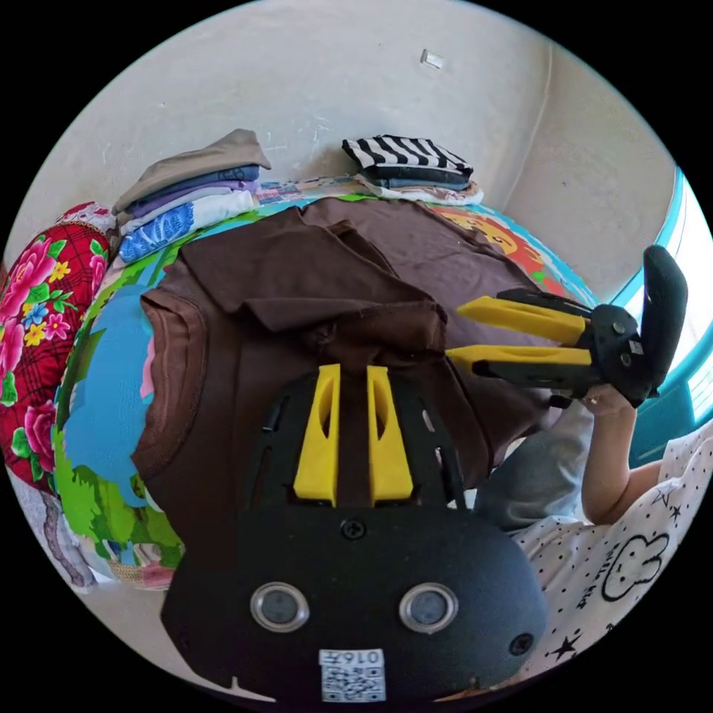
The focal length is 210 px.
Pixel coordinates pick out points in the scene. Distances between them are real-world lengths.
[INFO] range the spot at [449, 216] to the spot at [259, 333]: 75 centimetres
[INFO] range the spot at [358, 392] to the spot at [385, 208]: 62 centimetres
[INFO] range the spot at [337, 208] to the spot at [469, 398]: 58 centimetres
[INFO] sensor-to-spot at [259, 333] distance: 25 centimetres
